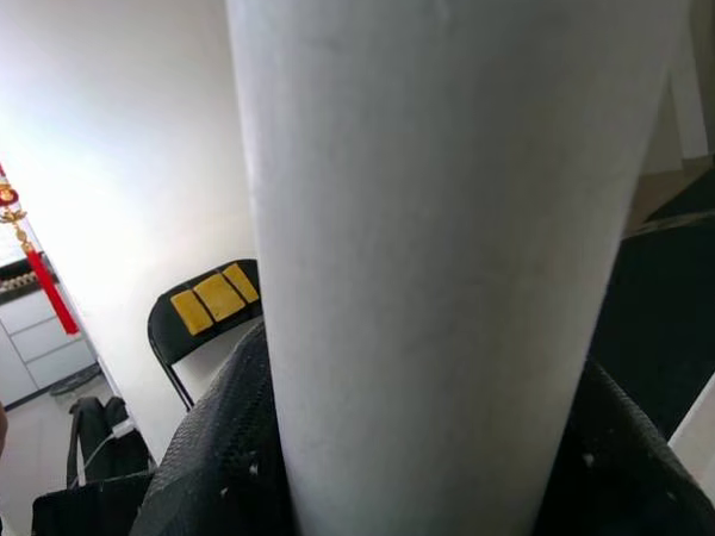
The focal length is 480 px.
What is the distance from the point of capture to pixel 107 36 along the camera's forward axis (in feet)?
2.707

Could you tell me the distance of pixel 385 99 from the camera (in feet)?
0.149

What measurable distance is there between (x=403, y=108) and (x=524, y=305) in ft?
0.083

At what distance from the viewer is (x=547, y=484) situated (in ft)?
0.206

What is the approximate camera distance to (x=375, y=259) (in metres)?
0.053

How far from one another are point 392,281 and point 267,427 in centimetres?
2.5

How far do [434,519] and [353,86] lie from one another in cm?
4.8

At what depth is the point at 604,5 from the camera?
0.042 meters

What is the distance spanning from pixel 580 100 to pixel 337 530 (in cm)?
5.4

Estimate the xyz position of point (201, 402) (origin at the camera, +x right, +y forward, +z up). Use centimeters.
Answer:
(-2.1, 6.5, -1.8)

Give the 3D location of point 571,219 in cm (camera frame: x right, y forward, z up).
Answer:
(2.2, 5.1, 0.5)

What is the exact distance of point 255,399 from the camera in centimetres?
6.3

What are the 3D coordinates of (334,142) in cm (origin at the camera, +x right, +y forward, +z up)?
(-0.2, 4.9, 1.3)

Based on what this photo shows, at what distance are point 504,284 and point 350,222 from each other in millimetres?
18

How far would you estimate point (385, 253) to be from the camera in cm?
5.2

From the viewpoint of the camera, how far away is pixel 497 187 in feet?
0.158

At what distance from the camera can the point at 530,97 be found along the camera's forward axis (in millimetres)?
45

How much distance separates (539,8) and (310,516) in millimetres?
60
